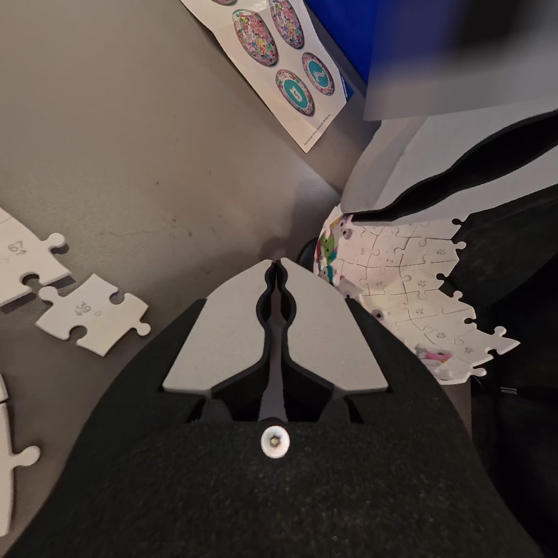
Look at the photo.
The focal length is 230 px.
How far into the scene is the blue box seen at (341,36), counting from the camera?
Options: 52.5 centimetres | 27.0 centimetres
27.0 centimetres
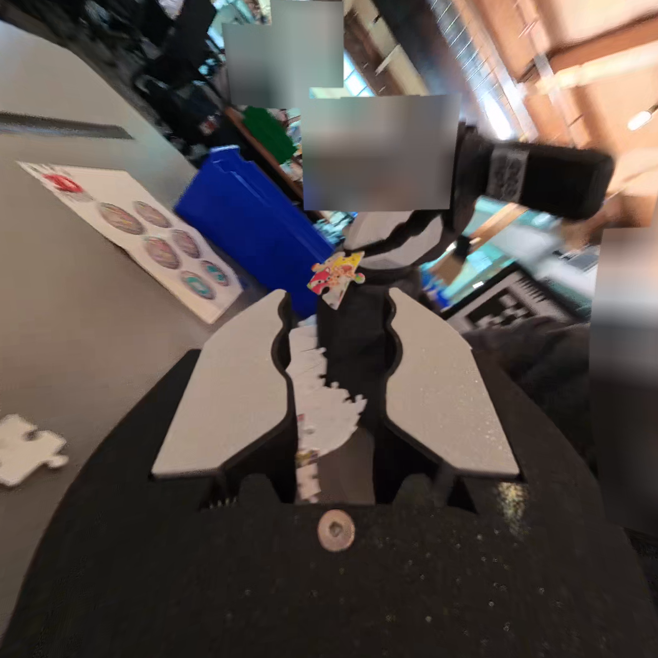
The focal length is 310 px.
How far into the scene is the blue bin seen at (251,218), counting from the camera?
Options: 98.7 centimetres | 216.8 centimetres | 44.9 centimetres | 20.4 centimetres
44.9 centimetres
